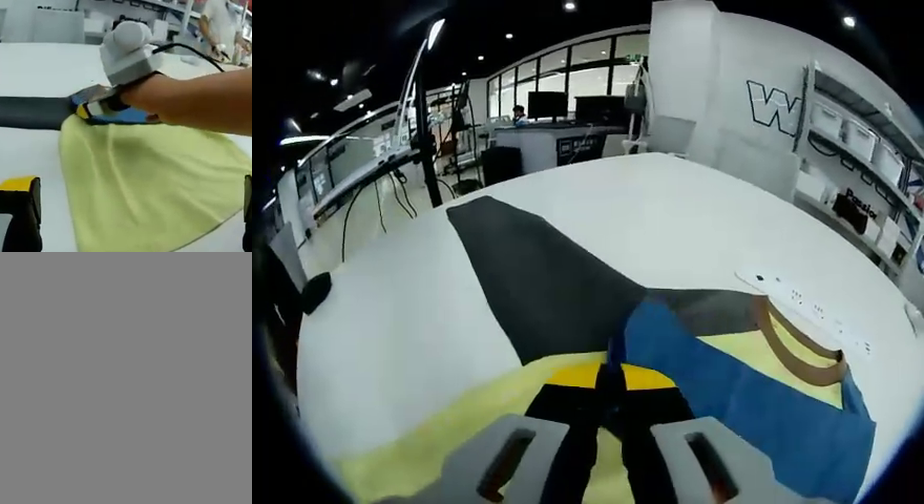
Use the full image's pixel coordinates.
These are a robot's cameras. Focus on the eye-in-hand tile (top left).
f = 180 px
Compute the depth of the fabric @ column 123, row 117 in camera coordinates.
380 mm
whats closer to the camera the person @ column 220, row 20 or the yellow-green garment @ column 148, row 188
the yellow-green garment
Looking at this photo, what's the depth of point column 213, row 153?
323 mm
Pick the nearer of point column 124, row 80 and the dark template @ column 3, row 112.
point column 124, row 80
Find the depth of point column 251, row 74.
135 mm
